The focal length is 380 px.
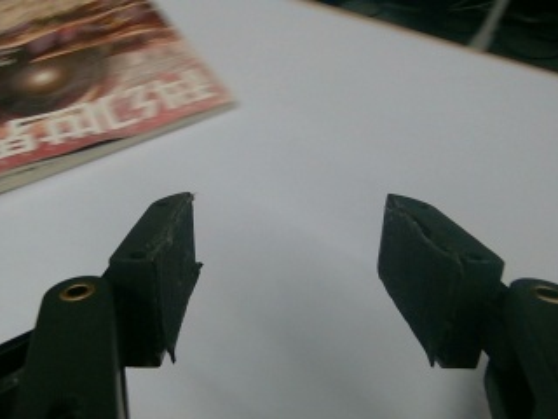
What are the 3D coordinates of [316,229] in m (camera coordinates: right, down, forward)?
(0.023, 0.012, 0.234)

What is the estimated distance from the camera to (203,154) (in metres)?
0.267

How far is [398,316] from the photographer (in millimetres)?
204

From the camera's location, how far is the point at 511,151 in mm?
286

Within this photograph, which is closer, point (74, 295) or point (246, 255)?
point (74, 295)

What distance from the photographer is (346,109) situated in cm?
30.4

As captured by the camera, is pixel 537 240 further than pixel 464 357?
Yes

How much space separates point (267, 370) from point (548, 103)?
313 mm

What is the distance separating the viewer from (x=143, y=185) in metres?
0.246

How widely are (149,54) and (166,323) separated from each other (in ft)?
1.052

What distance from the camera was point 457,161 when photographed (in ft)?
0.908

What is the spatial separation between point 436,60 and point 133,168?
11.16 inches

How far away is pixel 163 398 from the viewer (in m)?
0.173

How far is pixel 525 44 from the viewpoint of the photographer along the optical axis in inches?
61.29

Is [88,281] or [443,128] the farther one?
[443,128]

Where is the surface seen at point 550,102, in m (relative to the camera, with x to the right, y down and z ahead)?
(0.223, -0.089, 0.324)

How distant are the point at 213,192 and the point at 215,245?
40 mm
